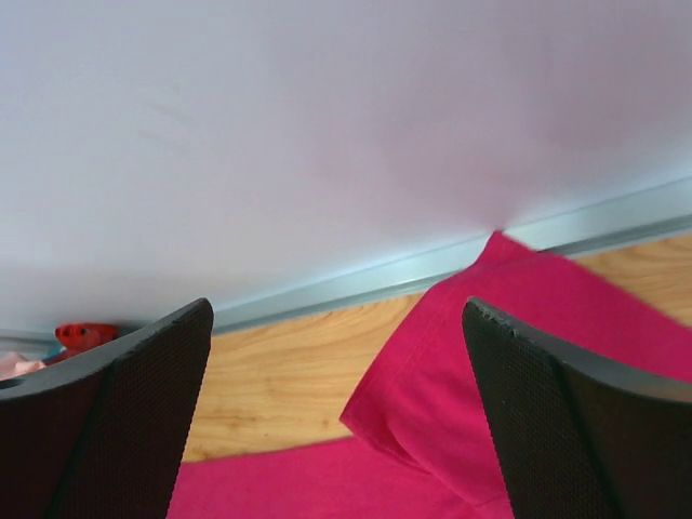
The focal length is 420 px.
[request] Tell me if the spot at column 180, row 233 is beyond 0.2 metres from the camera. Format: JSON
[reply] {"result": true}
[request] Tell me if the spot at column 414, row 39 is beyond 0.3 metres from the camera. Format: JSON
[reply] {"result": false}
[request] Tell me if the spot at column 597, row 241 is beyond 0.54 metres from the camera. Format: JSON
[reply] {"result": false}
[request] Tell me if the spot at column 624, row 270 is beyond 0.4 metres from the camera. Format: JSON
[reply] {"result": false}
